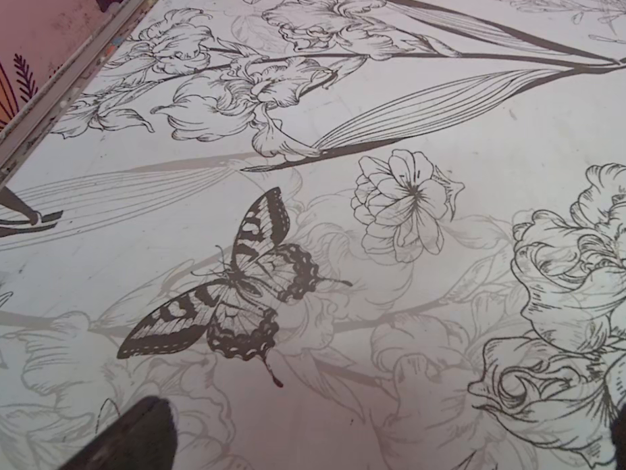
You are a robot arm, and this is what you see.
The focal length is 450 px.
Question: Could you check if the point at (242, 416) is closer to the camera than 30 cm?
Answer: yes

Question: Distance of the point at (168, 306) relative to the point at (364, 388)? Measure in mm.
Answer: Estimated: 89 mm.

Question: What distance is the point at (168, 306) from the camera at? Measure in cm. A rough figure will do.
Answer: Roughly 21 cm from the viewpoint.

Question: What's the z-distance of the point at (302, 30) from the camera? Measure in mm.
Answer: About 310 mm from the camera.

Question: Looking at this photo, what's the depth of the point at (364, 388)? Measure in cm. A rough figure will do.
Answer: It's about 18 cm away.

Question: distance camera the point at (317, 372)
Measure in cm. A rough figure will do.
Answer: About 18 cm from the camera.

